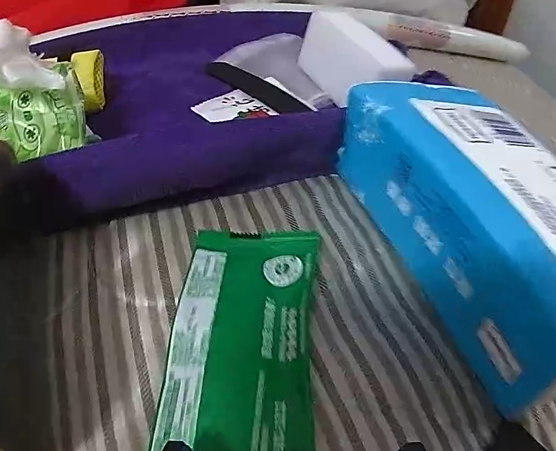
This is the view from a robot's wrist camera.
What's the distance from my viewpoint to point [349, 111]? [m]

Roughly 0.206 m.

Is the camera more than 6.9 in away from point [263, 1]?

Yes.

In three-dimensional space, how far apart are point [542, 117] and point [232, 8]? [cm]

Roughly 31.8 cm.

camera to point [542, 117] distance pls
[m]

Roughly 0.385 m.

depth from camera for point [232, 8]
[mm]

Roughly 362 mm.

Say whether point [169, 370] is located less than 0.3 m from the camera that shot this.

Yes.

